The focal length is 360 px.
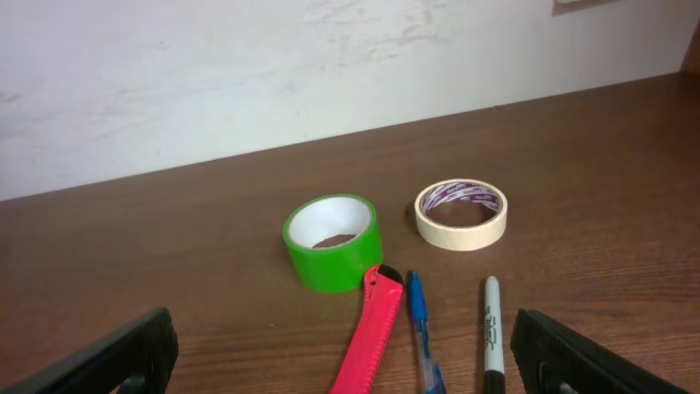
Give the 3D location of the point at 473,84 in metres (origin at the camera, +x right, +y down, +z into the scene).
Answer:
(0.209, -0.184, 0.587)

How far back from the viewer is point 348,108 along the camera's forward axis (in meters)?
0.603

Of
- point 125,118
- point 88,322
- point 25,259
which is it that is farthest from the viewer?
point 125,118

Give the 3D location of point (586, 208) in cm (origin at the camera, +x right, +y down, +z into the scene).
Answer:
(24.3, 1.3, 35.7)

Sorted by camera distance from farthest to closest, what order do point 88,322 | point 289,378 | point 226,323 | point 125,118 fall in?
point 125,118 → point 88,322 → point 226,323 → point 289,378

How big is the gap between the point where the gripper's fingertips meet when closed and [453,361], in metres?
0.195

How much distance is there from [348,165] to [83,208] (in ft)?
1.454

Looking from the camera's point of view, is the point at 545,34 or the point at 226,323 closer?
the point at 226,323

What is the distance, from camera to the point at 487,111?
0.595 m

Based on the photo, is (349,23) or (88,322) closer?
(88,322)

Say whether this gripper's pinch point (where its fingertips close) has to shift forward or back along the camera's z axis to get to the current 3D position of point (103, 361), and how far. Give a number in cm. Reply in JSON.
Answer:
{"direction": "back", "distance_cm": 2.8}

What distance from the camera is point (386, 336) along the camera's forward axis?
0.268 metres

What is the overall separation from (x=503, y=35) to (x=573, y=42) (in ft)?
0.378

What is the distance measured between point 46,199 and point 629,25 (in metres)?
1.024

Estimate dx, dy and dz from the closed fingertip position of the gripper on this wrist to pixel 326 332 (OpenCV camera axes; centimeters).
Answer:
(-1.7, 7.8, 19.9)

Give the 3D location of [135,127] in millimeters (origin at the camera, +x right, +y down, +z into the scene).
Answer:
(-367, -118, 610)

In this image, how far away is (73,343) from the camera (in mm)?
336

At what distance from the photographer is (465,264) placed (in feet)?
1.074

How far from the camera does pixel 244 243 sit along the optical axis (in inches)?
16.40

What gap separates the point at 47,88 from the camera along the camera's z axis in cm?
57.0

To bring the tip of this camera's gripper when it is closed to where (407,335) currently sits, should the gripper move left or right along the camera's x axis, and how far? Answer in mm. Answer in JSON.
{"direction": "right", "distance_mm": 48}

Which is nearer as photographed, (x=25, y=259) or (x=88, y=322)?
(x=88, y=322)

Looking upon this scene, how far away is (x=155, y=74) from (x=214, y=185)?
7.96 inches

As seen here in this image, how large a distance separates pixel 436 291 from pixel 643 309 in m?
0.148

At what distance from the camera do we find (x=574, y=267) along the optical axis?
0.301 meters

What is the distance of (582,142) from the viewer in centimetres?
46.1

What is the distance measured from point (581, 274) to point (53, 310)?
52.5 cm
